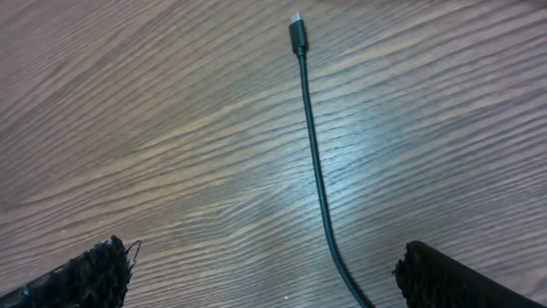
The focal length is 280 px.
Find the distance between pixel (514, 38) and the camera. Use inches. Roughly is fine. It's about 7 in away.
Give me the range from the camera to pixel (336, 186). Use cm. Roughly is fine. Estimated at 18 cm.
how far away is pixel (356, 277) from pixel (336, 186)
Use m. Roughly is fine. Looks like 0.06 m.
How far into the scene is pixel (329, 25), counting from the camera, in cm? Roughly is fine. 20 cm or so.
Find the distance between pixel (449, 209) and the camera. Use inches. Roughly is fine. Roughly 6 in.
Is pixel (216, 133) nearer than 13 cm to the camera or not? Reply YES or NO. NO
